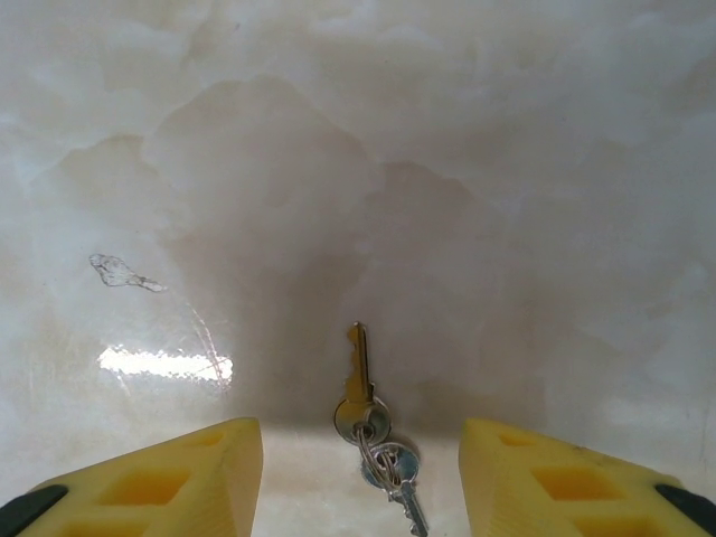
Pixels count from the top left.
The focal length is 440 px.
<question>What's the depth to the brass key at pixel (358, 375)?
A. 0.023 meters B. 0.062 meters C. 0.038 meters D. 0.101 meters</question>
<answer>D</answer>
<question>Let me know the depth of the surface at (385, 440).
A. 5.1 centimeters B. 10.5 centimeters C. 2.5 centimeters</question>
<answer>B</answer>
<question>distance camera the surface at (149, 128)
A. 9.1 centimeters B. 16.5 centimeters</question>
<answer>A</answer>
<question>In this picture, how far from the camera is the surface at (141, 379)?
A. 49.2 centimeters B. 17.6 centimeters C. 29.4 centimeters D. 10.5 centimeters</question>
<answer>D</answer>
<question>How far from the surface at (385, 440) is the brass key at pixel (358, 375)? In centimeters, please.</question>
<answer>1.8 centimeters</answer>
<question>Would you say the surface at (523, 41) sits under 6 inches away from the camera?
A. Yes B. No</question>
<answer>A</answer>
